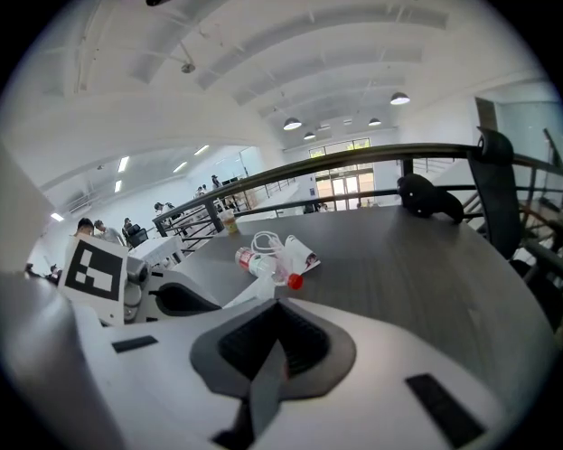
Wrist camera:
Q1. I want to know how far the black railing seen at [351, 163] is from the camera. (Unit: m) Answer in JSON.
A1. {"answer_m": 0.618}

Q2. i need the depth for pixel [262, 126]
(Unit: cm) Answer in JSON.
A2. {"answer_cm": 495.0}

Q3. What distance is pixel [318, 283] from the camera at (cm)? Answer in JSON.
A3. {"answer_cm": 29.2}

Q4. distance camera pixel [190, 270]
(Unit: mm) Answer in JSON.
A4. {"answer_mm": 496}

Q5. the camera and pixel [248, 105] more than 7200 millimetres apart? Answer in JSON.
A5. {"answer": false}

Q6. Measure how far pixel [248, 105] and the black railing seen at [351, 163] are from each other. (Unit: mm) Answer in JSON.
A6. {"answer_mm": 5224}

